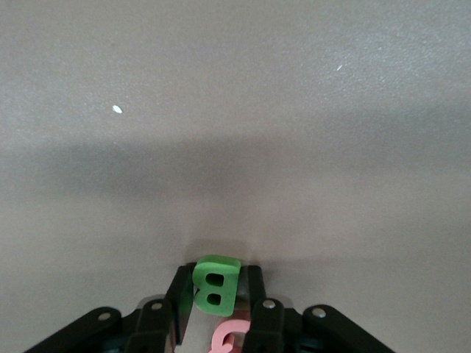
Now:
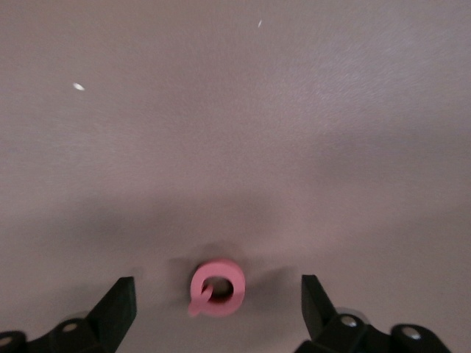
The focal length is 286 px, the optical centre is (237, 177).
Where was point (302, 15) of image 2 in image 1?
[393, 64]
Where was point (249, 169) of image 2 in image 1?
[294, 229]
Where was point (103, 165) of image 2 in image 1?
[135, 199]
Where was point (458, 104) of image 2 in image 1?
out of view
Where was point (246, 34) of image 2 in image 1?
[320, 77]
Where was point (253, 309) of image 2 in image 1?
out of view
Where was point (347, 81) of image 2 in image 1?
[428, 151]
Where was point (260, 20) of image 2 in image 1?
[340, 64]
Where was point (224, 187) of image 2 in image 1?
[263, 243]
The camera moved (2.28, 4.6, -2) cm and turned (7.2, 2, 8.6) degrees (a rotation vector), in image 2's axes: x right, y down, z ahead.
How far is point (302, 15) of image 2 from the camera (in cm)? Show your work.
Match in image 1: (393, 64)
Lens distortion: small
With the camera's turn undone = (393, 64) rotated by (-7.2, -2, -8.6) degrees = (359, 86)
Disparity in y = 86 - 15 = 71 px
Pixels from centre = 86 - 177 = -91 px
Depth = (focal length * move down - pixels from centre * move ahead) / disparity = (286 * 4.6 - (-91) * (-2)) / 71 = (1315.6 - 182) / 71 = 1133.6 / 71 = 16.0 cm
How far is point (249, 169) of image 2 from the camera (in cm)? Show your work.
Match in image 1: (294, 229)
Lens distortion: small
With the camera's turn undone = (294, 229) rotated by (-7.2, -2, -8.6) degrees = (295, 258)
Disparity in y = 258 - 169 = 89 px
Pixels from centre = 258 - 177 = 81 px
Depth = (focal length * move down - pixels from centre * move ahead) / disparity = (286 * 4.6 - 81 * (-2)) / 89 = (1315.6 - (-162)) / 89 = 1477.6 / 89 = 16.6 cm
